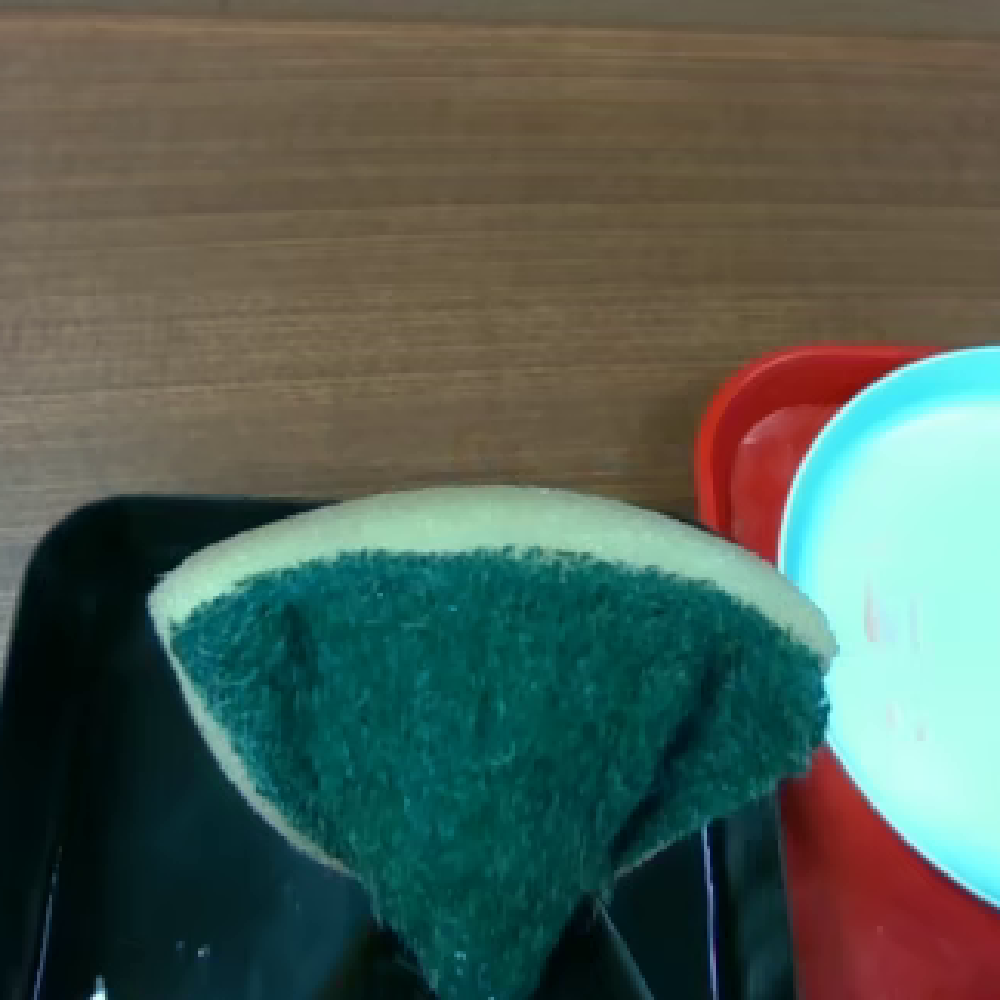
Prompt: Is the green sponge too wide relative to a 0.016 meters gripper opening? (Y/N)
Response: Y

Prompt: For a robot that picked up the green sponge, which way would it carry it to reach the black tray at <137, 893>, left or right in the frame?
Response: left

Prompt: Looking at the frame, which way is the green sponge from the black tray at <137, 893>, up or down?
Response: up

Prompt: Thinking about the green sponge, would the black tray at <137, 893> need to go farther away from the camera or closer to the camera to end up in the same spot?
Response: closer

